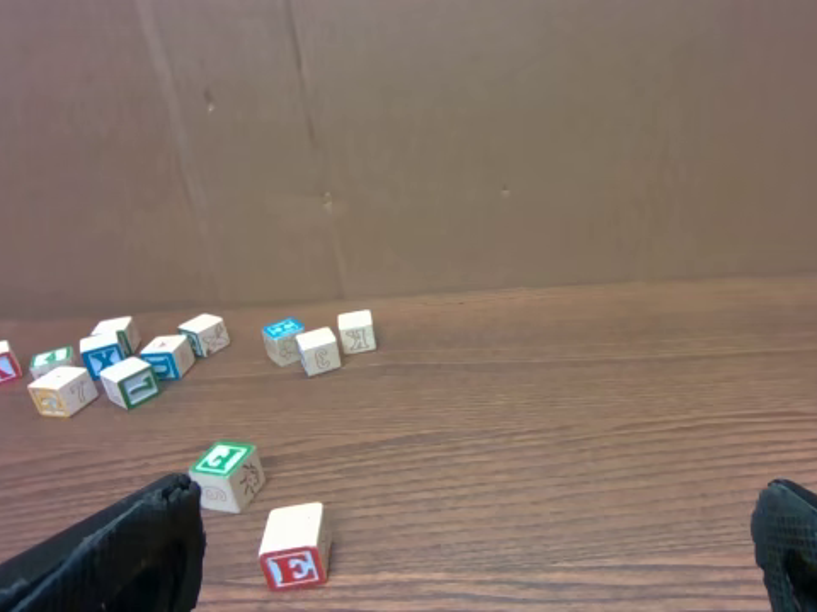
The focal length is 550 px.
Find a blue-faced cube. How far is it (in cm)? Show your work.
Pixel: (278, 332)
Edge pixels: (283, 320), (283, 364)
Span in the image = 364 - 320 = 44 px
Physical span ≈ 4.1 cm
Depth = focal length * physical span / span in the image = 550 * 4.1 / 44 = 51.2 cm
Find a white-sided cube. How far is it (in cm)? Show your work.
Pixel: (62, 391)
Edge pixels: (51, 370), (75, 413)
Span in the image = sqrt((75 - 51)^2 + (413 - 370)^2) = 49 px
Physical span ≈ 4.1 cm
Depth = focal length * physical span / span in the image = 550 * 4.1 / 49 = 46.0 cm
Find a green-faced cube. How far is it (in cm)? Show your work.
Pixel: (228, 475)
Edge pixels: (216, 442), (239, 512)
Span in the image = sqrt((239 - 216)^2 + (512 - 442)^2) = 74 px
Physical span ≈ 4.7 cm
Depth = focal length * physical span / span in the image = 550 * 4.7 / 74 = 34.9 cm
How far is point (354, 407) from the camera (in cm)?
44.3
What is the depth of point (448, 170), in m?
0.577
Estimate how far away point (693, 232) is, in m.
0.605
